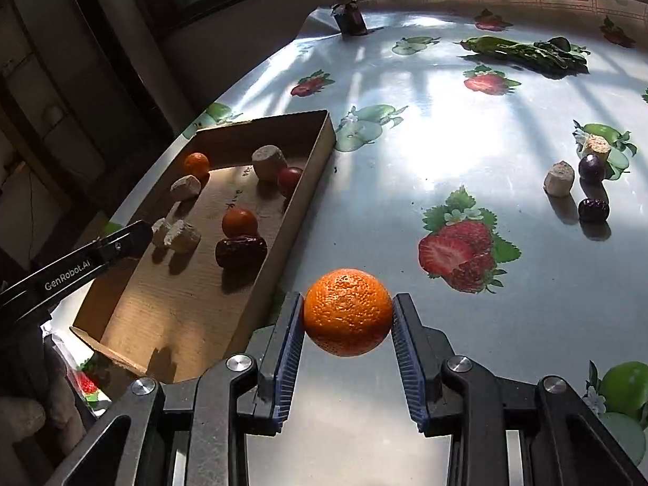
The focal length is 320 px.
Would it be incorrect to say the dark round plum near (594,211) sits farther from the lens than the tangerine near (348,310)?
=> no
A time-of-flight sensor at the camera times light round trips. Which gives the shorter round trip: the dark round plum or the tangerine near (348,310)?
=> the tangerine
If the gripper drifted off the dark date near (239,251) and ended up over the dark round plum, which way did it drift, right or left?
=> right
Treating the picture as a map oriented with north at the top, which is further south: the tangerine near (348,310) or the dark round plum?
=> the tangerine
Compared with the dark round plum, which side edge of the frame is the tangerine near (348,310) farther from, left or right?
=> right
